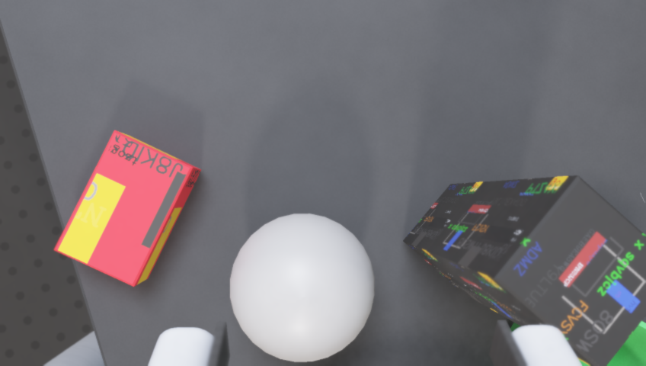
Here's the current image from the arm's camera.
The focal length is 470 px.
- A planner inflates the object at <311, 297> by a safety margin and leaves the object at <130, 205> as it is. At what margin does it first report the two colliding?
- 33 millimeters.
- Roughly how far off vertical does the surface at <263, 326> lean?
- 53°.
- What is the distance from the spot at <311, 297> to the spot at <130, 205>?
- 86 millimeters.
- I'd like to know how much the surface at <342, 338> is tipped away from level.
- 49°.
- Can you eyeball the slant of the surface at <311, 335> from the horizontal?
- 24°.
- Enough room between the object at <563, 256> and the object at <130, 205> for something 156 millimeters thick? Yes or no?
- No.
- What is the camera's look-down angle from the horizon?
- 86°.
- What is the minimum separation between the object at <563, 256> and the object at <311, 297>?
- 21 millimeters.
